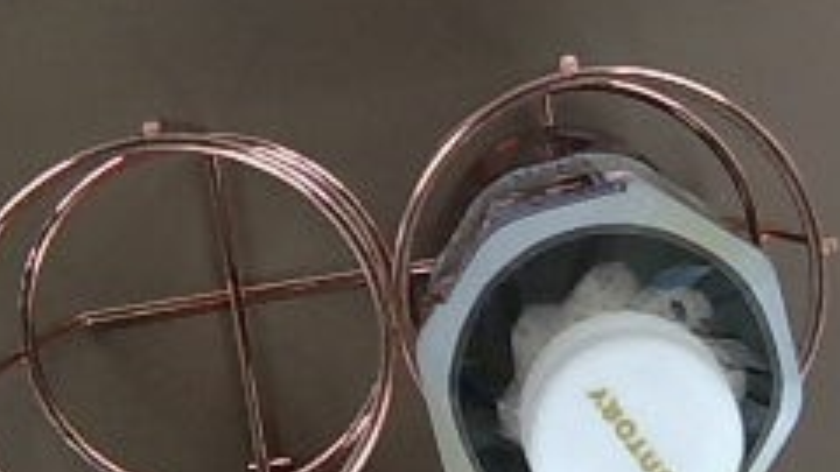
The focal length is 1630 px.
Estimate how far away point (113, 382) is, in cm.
43.6
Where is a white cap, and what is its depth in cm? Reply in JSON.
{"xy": [631, 424], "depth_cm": 23.6}
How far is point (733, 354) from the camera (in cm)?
26.4
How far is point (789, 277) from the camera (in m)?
0.442
